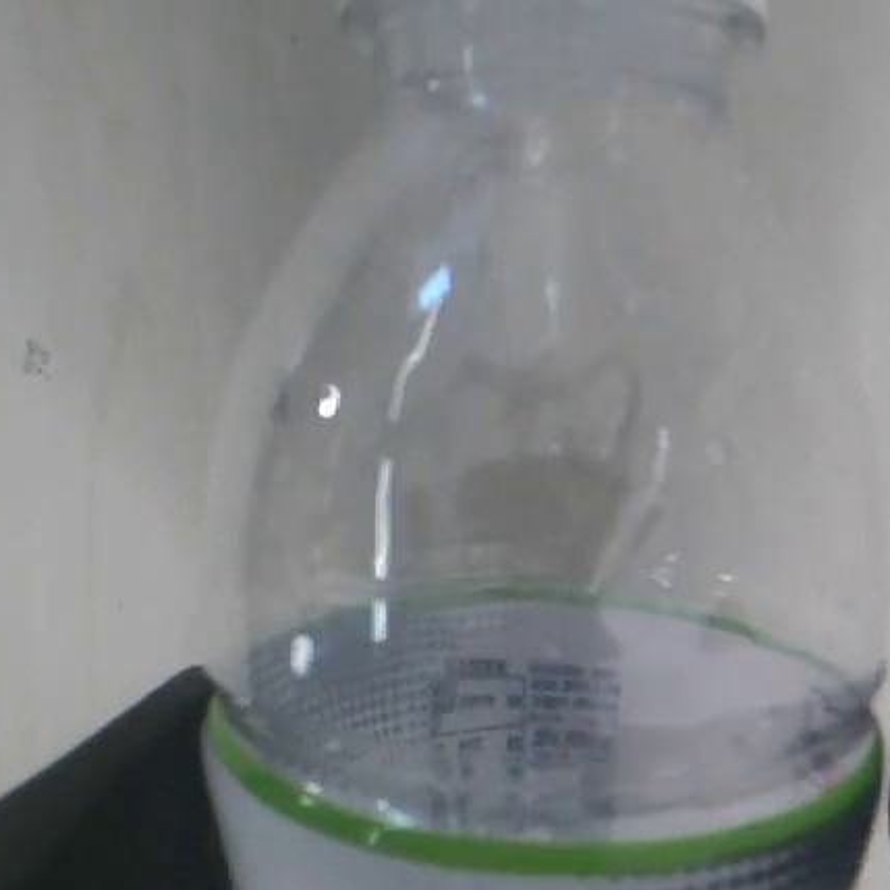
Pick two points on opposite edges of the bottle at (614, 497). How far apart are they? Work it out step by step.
True size ≈ 9.7 cm
Endpoints: (210, 497), (876, 497)
Apparent size = 876 - 210 = 666 px
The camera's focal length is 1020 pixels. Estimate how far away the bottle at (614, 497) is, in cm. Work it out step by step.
Distance from the camera = focal length · true size / apparent size = 1020 · 9.7 / 666 = 14.9 cm
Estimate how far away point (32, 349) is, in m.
0.143
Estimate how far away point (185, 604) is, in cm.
15.0
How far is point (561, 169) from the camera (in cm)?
14.6
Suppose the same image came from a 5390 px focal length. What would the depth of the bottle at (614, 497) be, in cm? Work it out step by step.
Distance from the camera = focal length · true size / apparent size = 5390 · 9.7 / 666 = 78.5 cm
